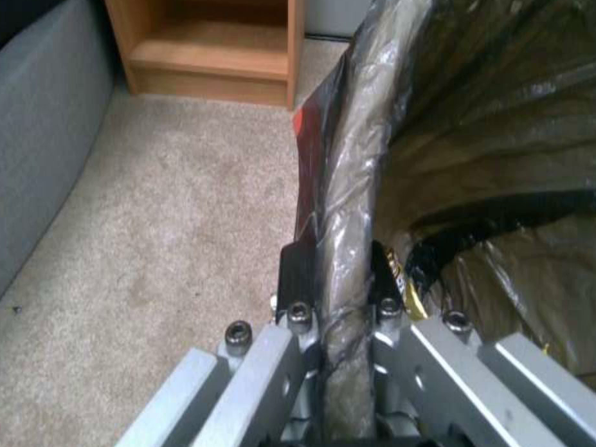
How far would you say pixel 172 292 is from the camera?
0.467 metres

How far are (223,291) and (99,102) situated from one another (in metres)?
0.418

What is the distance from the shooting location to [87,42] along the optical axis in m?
0.591

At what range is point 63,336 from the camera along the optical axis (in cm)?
42.1

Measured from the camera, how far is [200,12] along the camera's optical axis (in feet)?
2.789

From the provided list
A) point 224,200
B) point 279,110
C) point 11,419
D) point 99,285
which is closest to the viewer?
point 11,419

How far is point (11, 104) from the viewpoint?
0.439 meters

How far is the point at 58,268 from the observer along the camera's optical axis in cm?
47.6

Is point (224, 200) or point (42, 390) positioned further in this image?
point (224, 200)

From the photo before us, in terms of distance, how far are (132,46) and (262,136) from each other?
33.6cm

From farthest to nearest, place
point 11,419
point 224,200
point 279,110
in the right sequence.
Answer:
1. point 279,110
2. point 224,200
3. point 11,419

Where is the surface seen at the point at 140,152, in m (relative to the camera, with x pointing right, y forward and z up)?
(-0.311, 0.629, 0.106)

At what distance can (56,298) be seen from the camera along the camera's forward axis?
45.0cm

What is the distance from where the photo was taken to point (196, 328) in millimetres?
439

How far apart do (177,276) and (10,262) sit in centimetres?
23.2

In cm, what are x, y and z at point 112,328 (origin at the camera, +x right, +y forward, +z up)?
(-25.2, 43.2, -10.7)

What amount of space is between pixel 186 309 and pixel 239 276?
3.28 inches

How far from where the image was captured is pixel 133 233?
0.522 m

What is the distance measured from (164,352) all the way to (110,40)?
0.555 metres

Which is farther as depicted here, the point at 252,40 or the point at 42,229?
the point at 252,40

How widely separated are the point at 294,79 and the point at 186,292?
0.430 meters

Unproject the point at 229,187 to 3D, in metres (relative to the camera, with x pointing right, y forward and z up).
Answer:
(-0.126, 0.594, 0.050)

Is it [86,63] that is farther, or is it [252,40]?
[252,40]
